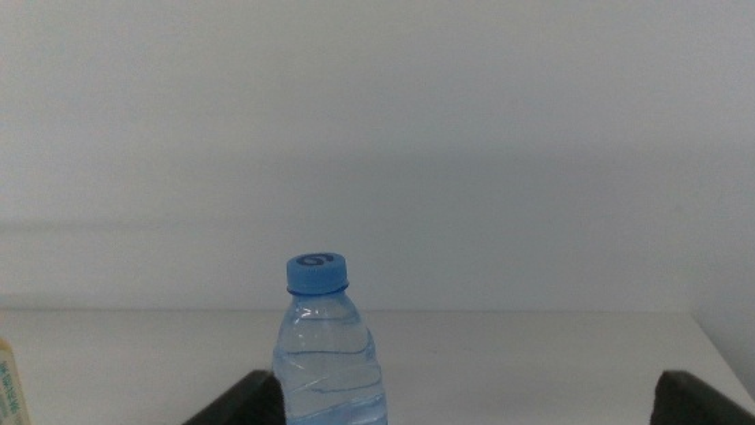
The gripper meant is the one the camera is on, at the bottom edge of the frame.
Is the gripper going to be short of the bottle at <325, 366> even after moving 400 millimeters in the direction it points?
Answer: No
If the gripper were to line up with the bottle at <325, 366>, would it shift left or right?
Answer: left
